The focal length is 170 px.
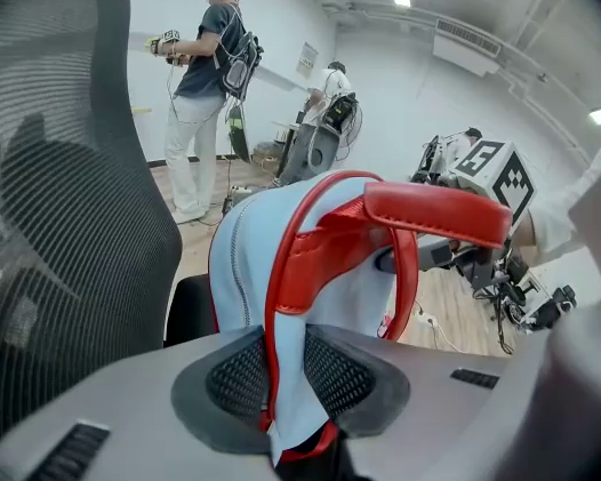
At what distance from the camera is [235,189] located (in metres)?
1.707

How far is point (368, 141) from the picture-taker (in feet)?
9.538

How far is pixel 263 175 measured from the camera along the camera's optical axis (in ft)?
7.971

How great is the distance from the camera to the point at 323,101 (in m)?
1.313

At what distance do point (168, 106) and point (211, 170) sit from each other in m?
1.380

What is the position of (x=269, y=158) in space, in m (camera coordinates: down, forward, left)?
(-1.398, 2.718, 0.523)

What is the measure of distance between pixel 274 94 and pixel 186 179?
246.3 cm

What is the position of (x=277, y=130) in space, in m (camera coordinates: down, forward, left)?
(-2.103, 2.944, 0.431)

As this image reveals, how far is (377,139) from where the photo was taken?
110.55 inches

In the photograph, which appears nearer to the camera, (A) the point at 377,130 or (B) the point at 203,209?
(B) the point at 203,209

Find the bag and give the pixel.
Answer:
(253,255)

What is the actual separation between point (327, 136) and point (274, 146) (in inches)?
60.69

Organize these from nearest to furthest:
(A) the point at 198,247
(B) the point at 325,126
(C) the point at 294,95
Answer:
(A) the point at 198,247 < (B) the point at 325,126 < (C) the point at 294,95

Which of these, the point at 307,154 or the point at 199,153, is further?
the point at 307,154

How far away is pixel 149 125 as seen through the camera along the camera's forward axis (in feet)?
4.408

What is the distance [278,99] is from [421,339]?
3727 millimetres

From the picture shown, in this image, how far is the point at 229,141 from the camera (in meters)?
2.366

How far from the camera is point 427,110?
86.21 inches
